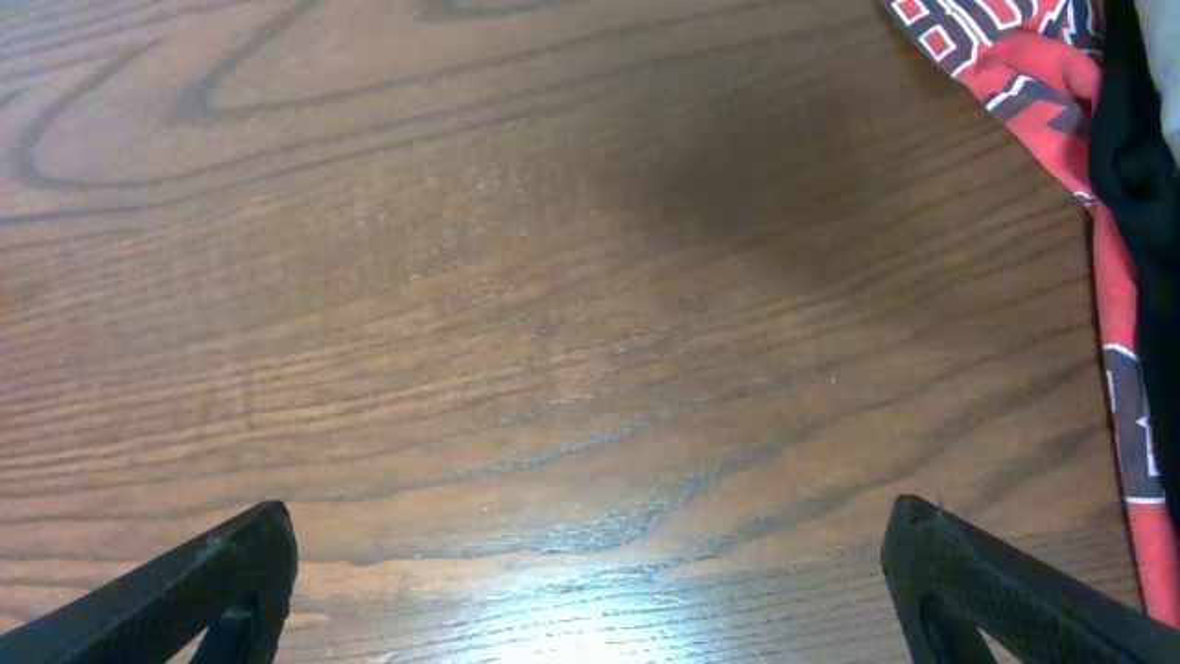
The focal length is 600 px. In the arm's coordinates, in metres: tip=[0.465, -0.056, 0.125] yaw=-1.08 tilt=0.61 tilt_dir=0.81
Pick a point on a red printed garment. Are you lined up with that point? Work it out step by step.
Red printed garment: pixel (1014, 47)
Going straight down, the gripper lands at: (662, 475)
Gap right in the image ≈ 0.121 m
Gap up in the image ≈ 0.143 m
Image right, in the arm's axes = (cos(yaw), sin(yaw)) = (cos(-1.08), sin(-1.08)) = (0.471, -0.882)
Image up, in the arm's axes = (-sin(yaw), cos(yaw)) = (0.882, 0.471)
Move = gap right · image right + gap up · image up = 0.121 · (0.471, -0.882) + 0.143 · (0.882, 0.471) = (0.183, -0.039) m
Goal = tip + move = (0.465, -0.056) + (0.183, -0.039) = (0.648, -0.095) m
Length of the move = √(0.183² + (-0.039)²) = 0.187 m
Lined up (within 0.02 m)? 0.187 ≥ 0.02, so no
